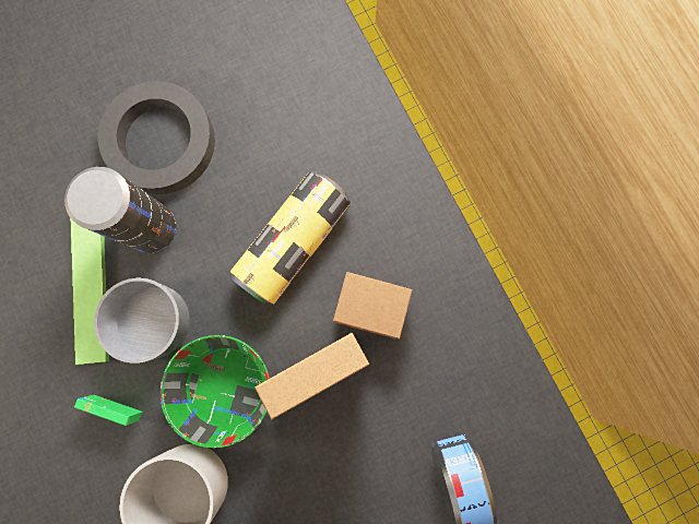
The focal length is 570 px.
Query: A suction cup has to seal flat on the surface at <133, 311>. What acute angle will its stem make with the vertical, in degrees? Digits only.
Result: 0
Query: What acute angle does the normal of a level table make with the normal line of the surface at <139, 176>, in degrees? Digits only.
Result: 0
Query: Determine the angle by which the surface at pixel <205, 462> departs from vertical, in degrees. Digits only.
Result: 2
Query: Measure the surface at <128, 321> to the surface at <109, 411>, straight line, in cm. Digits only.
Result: 9.1
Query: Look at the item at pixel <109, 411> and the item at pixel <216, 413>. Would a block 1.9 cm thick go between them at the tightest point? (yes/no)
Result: yes
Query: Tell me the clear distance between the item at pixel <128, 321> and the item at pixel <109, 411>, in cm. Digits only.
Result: 4.7
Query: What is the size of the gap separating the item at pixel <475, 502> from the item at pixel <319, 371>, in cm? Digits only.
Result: 10.0
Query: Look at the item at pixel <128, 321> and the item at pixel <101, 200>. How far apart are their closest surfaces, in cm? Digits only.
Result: 3.0
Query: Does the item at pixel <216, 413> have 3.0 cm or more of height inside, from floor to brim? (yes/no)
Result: yes
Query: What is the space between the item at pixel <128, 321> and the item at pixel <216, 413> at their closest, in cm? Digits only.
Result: 1.2
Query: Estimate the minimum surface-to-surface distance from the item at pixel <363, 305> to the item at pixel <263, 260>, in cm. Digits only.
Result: 4.0
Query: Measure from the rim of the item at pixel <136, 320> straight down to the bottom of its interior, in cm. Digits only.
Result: 4.2
